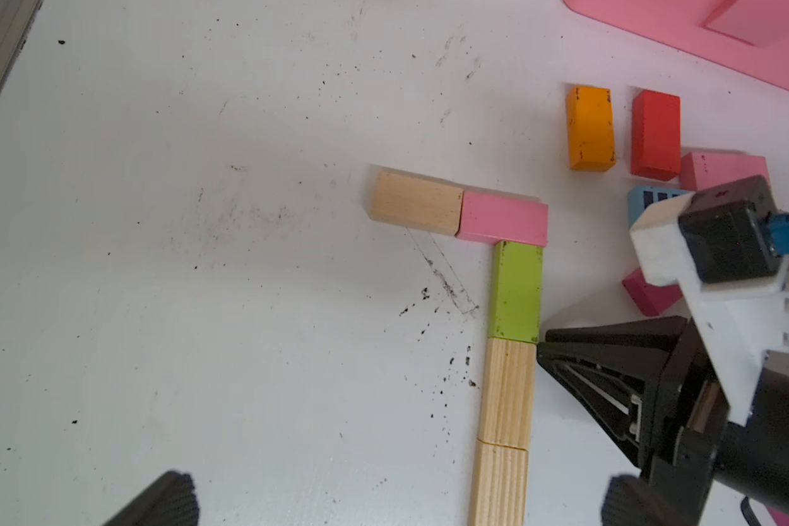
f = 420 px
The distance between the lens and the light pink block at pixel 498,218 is 0.28m.
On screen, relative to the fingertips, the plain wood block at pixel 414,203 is higher.
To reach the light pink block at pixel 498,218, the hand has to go right.
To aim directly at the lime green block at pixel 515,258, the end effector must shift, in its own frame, down.
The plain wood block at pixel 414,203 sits 0.28m from the camera.
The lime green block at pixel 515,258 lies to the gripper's right.
